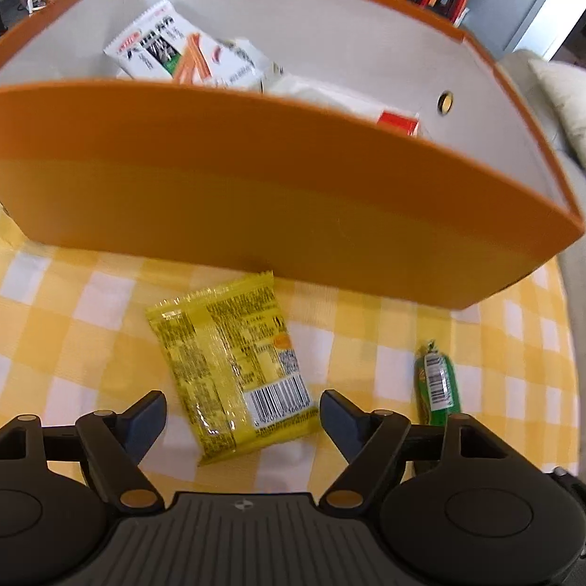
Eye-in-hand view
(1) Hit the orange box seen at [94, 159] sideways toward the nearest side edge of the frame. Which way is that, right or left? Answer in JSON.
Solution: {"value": "left"}
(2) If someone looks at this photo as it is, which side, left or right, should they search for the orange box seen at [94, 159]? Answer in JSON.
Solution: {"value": "left"}
